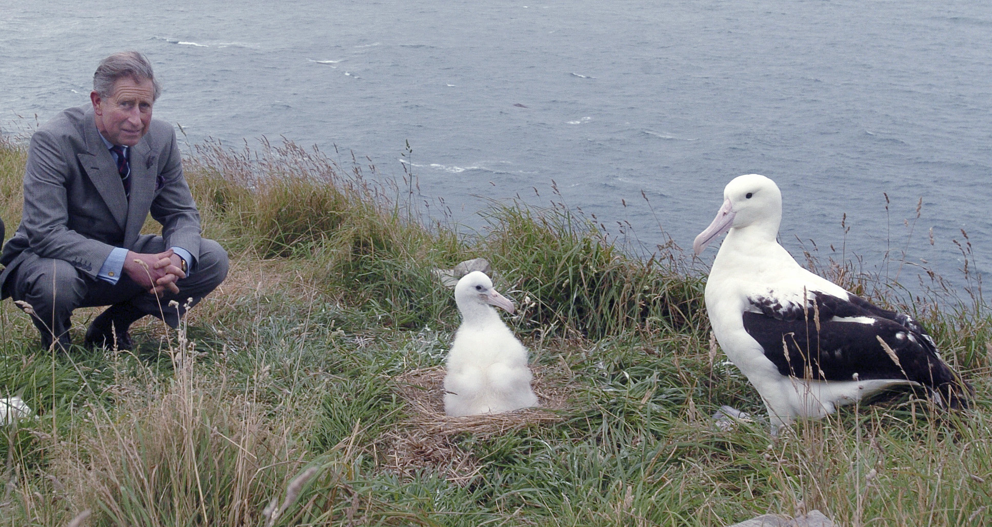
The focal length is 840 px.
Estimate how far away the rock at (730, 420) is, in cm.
376.8
